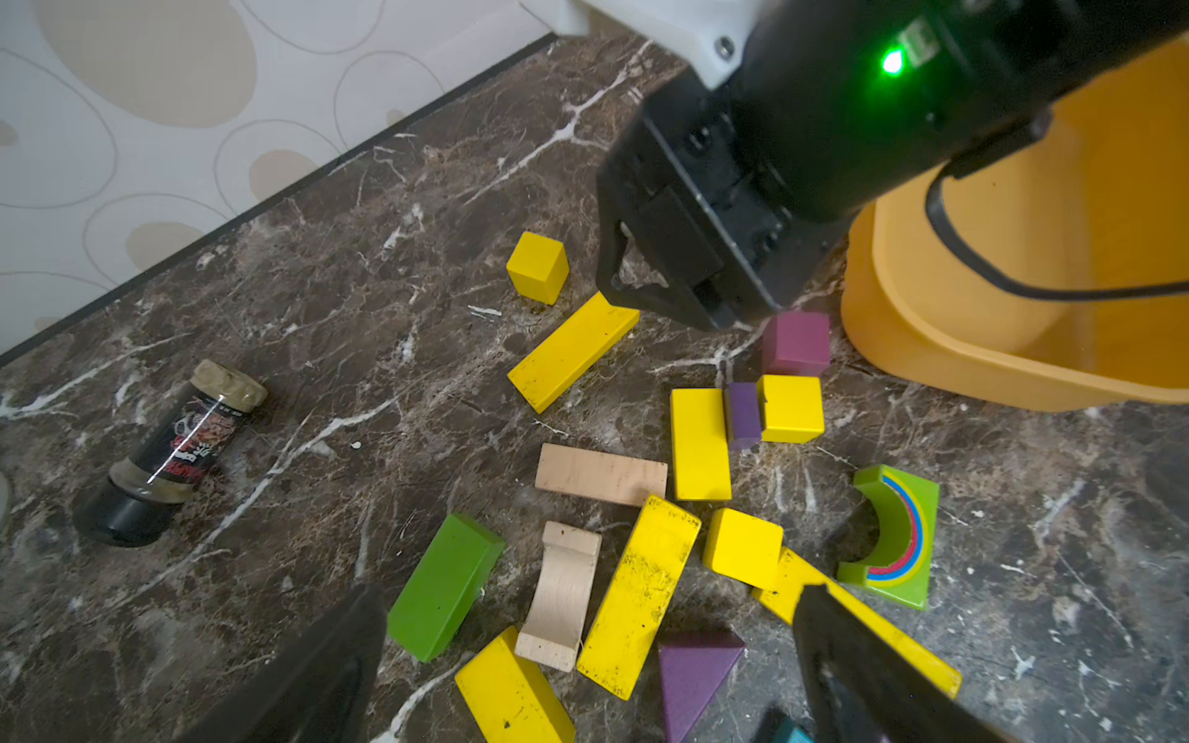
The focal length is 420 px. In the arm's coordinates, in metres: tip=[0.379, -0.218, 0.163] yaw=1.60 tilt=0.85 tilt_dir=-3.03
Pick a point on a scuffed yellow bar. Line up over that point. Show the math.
Scuffed yellow bar: pixel (637, 595)
Where the gripper would land: (614, 573)
Offset right in the image: about 0.012 m
Offset up in the image: about -0.010 m
Image right, in the arm's axes = (cos(yaw), sin(yaw)) = (cos(1.60), sin(1.60)) = (-0.029, 1.000)
Image up, in the arm's axes = (-sin(yaw), cos(yaw)) = (-1.000, -0.029)
Move = offset right * image right + offset up * image up = 0.012 * (-0.029, 1.000) + (-0.010) * (-1.000, -0.029) = (0.010, 0.012) m
Goal = tip + move = (0.379, -0.218) + (0.010, 0.012) = (0.389, -0.206) m
Length of the move = sqrt(0.010^2 + 0.012^2) = 0.016 m
Lined up before moving (within 0.02 m)? 0.016 < 0.02, so yes
